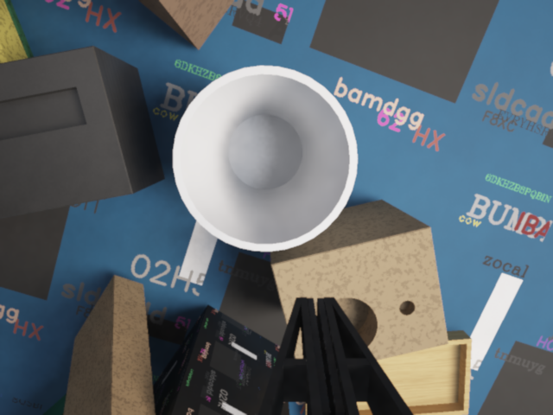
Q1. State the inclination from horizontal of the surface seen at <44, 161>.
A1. ~0°.

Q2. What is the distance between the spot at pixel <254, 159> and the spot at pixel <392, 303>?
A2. ~115 millimeters.

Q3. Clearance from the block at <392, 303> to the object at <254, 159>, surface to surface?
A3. ~12 millimeters.

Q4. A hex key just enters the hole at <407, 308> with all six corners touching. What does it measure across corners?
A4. ~8 millimeters.

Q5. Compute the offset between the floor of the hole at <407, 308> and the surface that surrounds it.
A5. ~6 millimeters.

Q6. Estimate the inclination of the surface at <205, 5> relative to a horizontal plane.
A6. ~90°.

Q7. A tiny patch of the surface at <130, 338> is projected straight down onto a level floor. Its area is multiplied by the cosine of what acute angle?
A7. ~90°.

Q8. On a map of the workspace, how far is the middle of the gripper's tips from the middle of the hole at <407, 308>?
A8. ~61 millimeters.

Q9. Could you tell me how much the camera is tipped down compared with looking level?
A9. ~78°.

